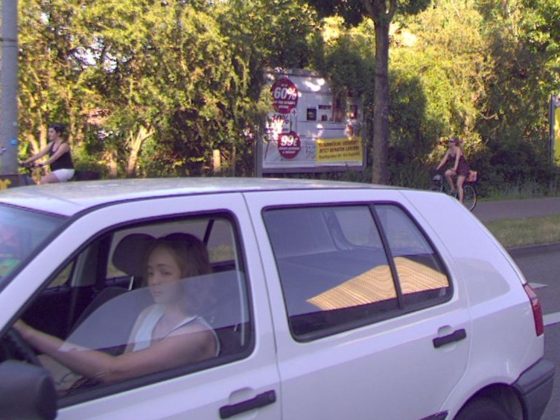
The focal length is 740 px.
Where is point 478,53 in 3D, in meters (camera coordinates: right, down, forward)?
(6.24, -4.73, 22.62)

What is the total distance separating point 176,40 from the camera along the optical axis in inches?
689

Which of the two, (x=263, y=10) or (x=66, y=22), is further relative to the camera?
(x=263, y=10)

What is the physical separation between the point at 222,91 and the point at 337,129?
4189mm

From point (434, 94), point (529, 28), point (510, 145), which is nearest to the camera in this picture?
point (529, 28)

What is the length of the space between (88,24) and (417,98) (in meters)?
9.98

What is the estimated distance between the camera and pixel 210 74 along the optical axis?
18.2 metres

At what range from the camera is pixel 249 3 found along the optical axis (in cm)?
1888

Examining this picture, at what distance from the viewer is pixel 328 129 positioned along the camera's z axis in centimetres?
2142

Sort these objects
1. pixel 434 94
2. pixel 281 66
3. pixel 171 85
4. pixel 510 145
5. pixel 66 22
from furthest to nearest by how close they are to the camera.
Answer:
pixel 510 145
pixel 434 94
pixel 281 66
pixel 171 85
pixel 66 22

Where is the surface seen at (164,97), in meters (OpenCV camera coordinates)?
(-2.50, -2.37, 16.24)

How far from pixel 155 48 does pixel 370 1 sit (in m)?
6.78

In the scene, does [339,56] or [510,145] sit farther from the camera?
[510,145]

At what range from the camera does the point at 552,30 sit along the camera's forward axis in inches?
719

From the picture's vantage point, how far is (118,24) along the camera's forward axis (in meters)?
15.9

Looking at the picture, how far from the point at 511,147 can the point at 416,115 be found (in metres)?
6.31

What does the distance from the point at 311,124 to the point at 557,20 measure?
284 inches

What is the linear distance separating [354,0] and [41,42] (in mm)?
7992

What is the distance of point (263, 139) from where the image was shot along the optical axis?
20271 millimetres

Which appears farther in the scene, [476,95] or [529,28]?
[476,95]

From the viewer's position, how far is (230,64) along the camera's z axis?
63.1 feet

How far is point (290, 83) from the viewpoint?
20603mm

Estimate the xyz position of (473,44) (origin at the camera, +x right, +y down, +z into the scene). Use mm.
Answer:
(6139, -5047, 22747)
